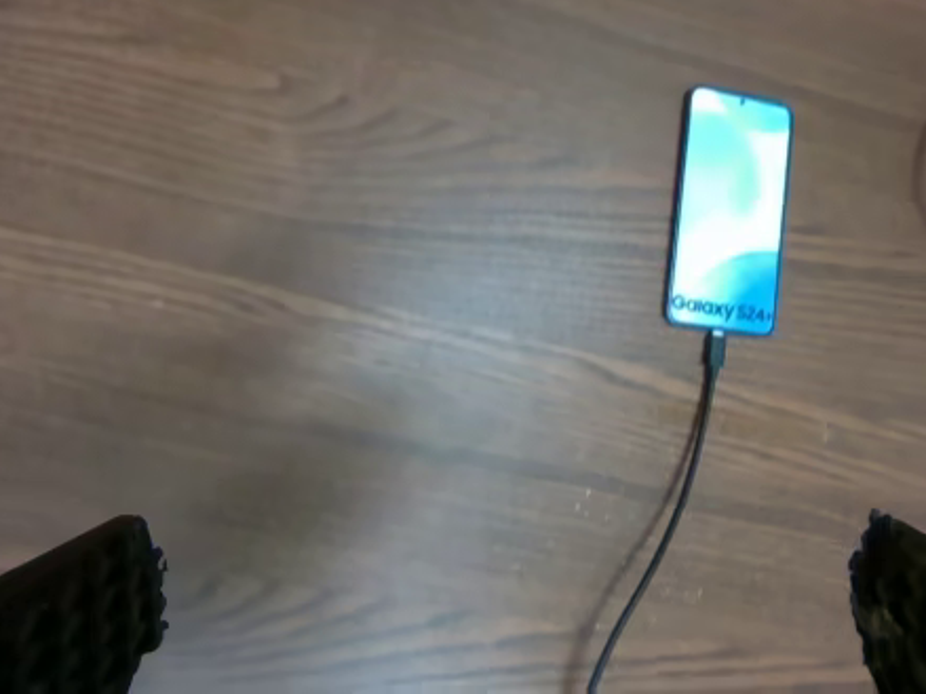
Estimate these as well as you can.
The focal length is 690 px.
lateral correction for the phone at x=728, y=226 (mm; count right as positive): +155
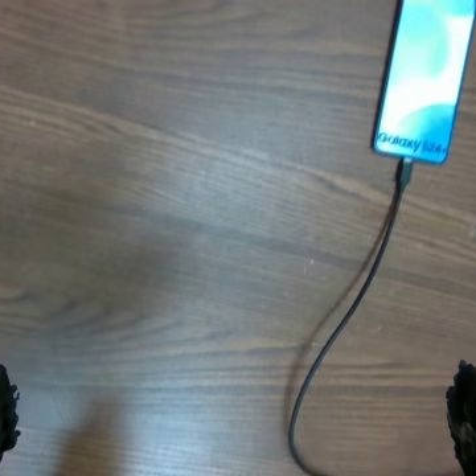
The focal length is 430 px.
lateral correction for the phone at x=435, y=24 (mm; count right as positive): +197
